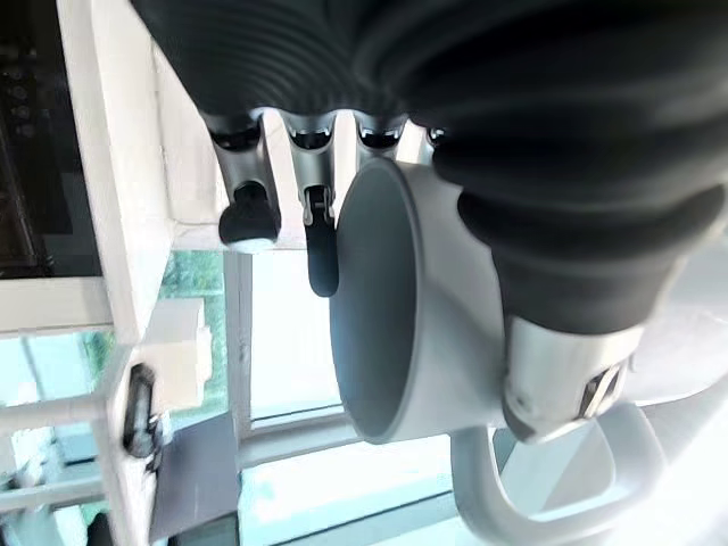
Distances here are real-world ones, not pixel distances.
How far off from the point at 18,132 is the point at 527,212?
0.761 metres

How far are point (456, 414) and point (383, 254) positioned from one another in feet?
0.226

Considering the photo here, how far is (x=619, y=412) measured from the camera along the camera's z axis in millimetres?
113

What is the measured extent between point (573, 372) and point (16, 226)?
0.788 metres

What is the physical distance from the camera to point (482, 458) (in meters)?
0.099

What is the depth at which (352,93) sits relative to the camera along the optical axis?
81 millimetres

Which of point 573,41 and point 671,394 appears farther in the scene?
point 671,394

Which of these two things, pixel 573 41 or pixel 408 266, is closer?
pixel 573 41

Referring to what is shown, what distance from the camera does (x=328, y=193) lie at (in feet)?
0.479

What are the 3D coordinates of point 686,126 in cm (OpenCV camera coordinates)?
(4.0, -2.1, 4.4)

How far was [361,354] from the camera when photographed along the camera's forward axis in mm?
149

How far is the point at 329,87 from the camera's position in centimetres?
7.8

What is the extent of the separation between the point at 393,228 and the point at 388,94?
0.208 feet

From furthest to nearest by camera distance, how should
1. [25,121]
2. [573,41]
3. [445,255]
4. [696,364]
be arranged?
[25,121] → [696,364] → [445,255] → [573,41]

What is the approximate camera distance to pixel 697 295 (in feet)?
0.321

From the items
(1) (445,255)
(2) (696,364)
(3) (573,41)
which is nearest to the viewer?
(3) (573,41)

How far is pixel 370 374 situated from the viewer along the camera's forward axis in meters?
0.143

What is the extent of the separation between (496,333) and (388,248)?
62 mm

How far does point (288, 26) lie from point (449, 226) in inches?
2.05

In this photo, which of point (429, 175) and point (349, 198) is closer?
point (429, 175)

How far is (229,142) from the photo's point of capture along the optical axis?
11.0cm

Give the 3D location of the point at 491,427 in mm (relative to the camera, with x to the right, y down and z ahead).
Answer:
(35, 39, 103)

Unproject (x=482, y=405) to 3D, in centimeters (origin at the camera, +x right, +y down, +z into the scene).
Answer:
(3.0, 3.0, 9.4)
